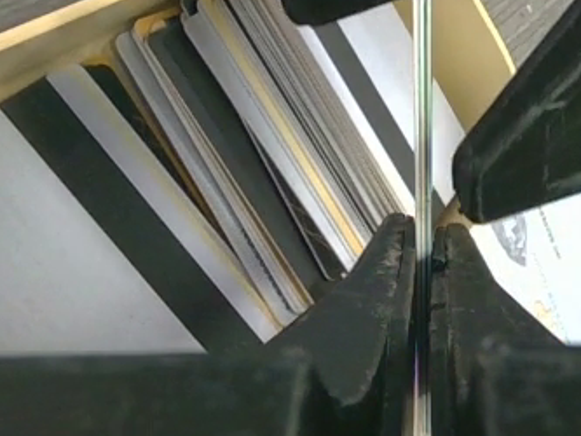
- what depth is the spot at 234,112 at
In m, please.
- 0.202m
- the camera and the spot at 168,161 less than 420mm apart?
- yes
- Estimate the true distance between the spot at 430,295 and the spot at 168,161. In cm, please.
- 10.9cm
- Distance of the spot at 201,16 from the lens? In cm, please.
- 19.8cm
